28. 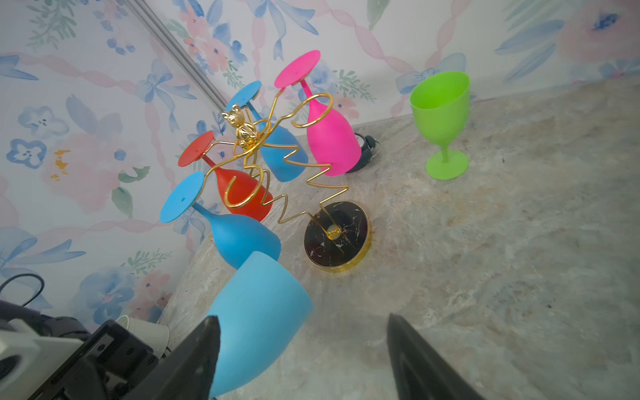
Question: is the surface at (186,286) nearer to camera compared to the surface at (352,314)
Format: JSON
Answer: {"result": false}

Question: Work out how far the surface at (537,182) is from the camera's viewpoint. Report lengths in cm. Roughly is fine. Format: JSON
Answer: {"result_cm": 36}

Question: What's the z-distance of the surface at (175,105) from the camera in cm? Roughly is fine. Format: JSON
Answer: {"result_cm": 76}

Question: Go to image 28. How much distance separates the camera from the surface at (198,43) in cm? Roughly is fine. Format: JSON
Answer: {"result_cm": 70}

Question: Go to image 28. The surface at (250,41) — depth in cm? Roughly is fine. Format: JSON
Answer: {"result_cm": 63}

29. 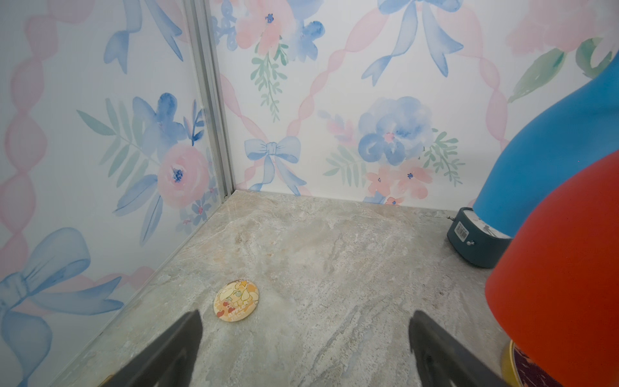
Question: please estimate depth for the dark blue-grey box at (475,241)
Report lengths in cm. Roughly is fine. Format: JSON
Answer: {"result_cm": 33}

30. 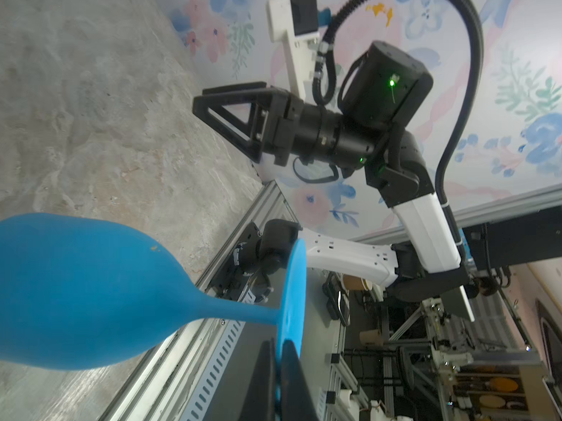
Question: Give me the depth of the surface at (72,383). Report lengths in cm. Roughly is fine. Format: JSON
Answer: {"result_cm": 26}

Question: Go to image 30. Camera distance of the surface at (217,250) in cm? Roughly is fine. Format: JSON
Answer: {"result_cm": 49}

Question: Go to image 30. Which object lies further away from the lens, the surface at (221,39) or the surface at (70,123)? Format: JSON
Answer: {"result": "surface at (221,39)"}

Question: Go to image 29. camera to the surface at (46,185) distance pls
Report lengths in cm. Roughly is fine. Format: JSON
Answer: {"result_cm": 23}

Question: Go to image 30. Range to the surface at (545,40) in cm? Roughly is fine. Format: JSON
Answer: {"result_cm": 46}

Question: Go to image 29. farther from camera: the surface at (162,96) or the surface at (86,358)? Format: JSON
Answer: {"result": "surface at (162,96)"}

